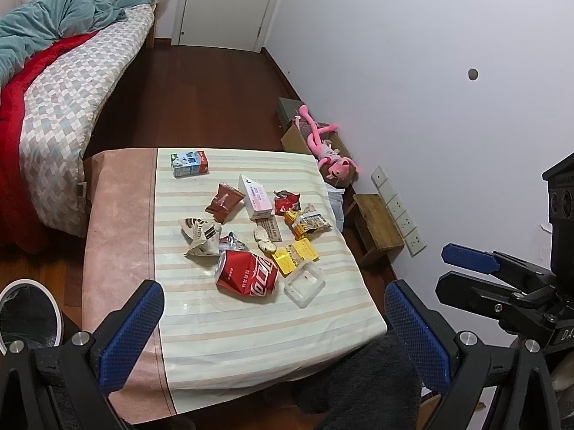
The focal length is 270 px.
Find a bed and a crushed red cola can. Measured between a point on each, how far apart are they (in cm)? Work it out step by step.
Bed: at (54, 113), depth ≈ 56.9 cm
Crushed red cola can: at (247, 273), depth ≈ 48.2 cm
Gap across the image ≈ 73.2 cm
Depth gap = 56.9 − 48.2 = 8.7 cm
Straight-line distance = √(gap across the image² + depth gap²) = √(73.2² + 8.7²) = 73.7 cm
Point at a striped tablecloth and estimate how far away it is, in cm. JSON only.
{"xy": [228, 326], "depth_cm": 44.8}
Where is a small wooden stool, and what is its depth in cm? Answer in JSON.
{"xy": [378, 228], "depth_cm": 107.2}
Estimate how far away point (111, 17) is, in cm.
111.6
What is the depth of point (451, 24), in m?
0.731
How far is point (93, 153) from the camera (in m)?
1.139
